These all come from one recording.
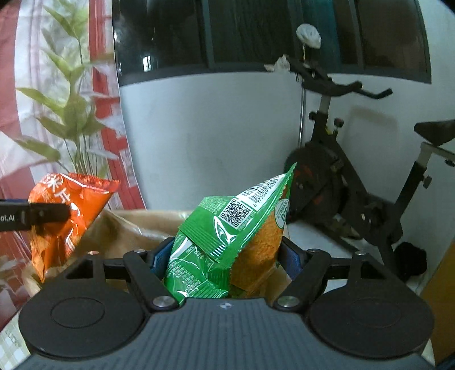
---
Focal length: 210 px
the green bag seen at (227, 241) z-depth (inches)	4
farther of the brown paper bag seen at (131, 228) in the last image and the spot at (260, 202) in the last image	brown paper bag seen at (131, 228) in the last image
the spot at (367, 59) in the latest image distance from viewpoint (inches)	35
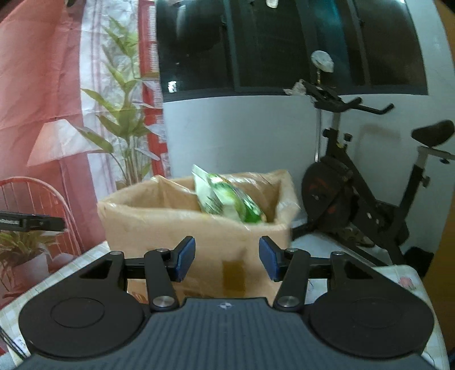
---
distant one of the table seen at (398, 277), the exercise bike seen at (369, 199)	exercise bike
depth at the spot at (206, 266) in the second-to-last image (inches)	4
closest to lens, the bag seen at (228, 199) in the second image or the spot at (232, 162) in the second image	bag seen at (228, 199) in the second image
